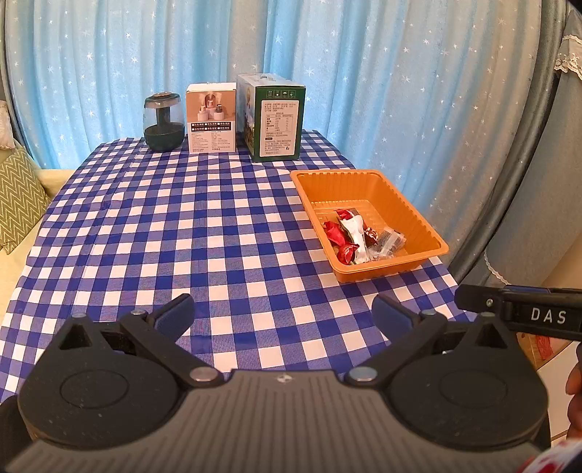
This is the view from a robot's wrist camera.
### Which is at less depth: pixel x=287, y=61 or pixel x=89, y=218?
Pixel x=89, y=218.

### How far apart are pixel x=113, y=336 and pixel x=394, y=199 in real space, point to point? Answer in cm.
Around 53.5 cm.

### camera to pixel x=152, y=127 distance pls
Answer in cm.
Around 69.5 cm.

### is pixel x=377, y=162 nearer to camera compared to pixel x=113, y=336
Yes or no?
No.

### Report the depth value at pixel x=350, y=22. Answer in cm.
Around 73.6 cm.

